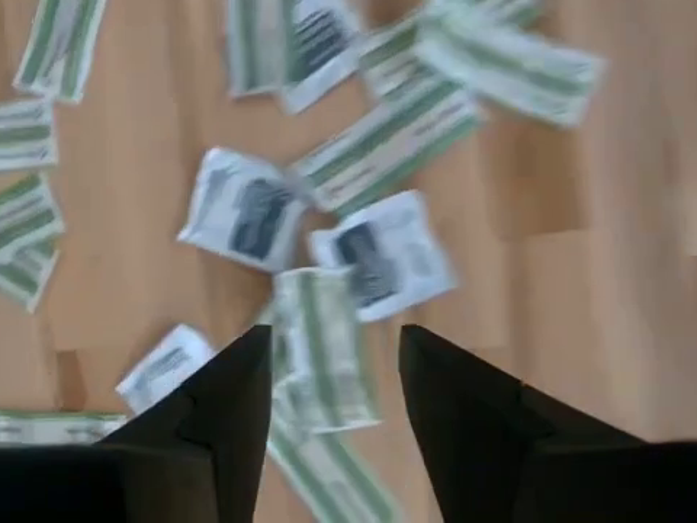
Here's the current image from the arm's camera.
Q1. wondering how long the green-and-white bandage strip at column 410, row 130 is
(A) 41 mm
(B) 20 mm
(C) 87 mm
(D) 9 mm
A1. (C)

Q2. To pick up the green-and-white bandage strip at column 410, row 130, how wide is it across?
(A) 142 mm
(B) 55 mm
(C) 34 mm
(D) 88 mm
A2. (C)

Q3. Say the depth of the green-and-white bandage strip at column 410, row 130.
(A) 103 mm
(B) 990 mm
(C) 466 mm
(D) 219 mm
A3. (D)

